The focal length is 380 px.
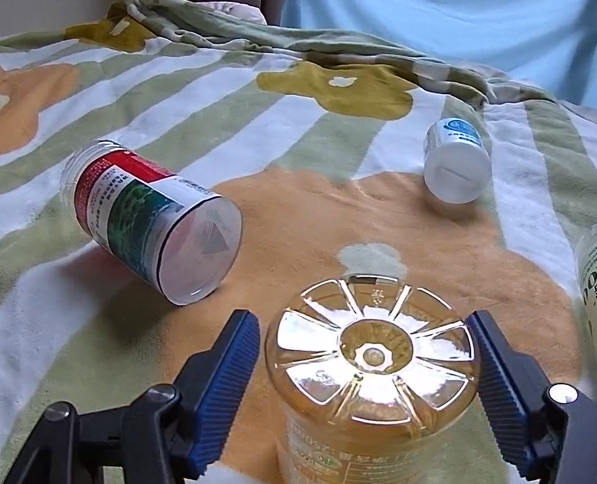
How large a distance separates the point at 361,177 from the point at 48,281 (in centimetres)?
24.0

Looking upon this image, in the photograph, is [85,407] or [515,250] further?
[515,250]

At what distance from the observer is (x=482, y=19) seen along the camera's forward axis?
2.601 ft

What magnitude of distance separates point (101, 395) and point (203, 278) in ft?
0.26

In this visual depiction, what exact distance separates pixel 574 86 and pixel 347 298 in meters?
1.09

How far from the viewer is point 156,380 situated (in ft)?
0.47

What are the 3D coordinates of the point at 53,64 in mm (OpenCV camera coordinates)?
(-378, -249, 430)

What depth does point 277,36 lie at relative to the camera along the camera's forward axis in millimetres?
623

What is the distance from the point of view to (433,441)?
0.08 m

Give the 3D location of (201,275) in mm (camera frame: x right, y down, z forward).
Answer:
(-48, 17, 183)

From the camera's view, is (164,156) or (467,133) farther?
(164,156)

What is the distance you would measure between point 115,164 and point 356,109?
1.029 ft

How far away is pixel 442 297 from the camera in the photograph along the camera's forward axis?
0.19 meters

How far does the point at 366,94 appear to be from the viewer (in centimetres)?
46.0

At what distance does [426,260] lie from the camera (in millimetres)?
215

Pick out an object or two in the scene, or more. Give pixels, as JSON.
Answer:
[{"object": "blanket", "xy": [18, 312]}, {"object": "clear yellow-tinted plastic cup", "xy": [374, 392]}]

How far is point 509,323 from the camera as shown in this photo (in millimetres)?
169

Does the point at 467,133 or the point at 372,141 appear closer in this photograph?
the point at 467,133
